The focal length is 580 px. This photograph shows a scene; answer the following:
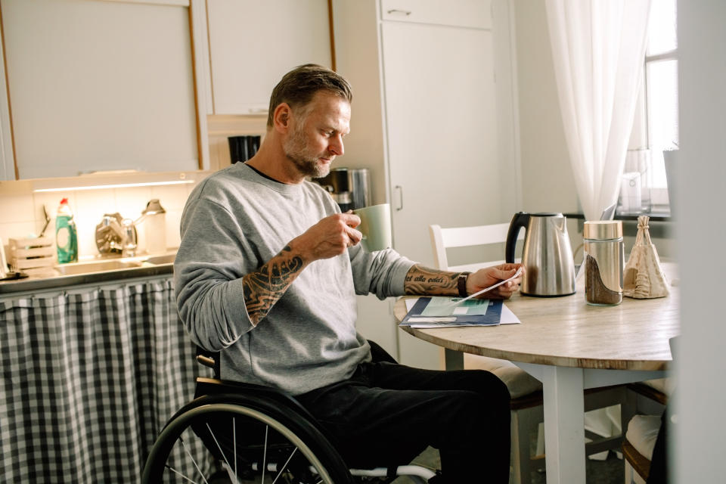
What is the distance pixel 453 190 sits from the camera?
9.93 ft

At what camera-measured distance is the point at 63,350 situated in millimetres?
2084

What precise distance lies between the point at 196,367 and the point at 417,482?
4.32 feet

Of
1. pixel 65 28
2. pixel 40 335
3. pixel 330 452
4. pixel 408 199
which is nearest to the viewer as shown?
pixel 330 452

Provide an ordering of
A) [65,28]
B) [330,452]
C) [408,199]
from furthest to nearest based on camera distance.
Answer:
[408,199] → [65,28] → [330,452]

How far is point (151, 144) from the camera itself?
8.68ft

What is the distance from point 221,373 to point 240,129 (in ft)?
6.77

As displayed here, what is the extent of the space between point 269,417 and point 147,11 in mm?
2182

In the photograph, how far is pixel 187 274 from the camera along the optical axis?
120 cm

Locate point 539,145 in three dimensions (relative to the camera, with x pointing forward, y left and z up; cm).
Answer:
(307, -93, 51)

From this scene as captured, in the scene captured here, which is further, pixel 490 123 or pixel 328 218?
pixel 490 123

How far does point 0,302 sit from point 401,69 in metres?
1.97

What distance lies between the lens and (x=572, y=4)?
2.54 m

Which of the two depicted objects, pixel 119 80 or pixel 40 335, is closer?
pixel 40 335

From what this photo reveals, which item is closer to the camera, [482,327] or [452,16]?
[482,327]

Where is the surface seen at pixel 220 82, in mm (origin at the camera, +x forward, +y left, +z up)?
(2781, 682, 762)

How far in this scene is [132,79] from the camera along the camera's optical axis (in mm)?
2588

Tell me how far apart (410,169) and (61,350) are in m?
1.72

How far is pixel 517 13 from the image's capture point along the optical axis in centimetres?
314

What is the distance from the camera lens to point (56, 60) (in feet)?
8.00

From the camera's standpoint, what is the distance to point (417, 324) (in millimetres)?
1289

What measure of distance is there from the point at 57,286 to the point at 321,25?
1796 millimetres

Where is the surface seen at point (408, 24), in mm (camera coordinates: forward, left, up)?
(2842, -224, 1063)
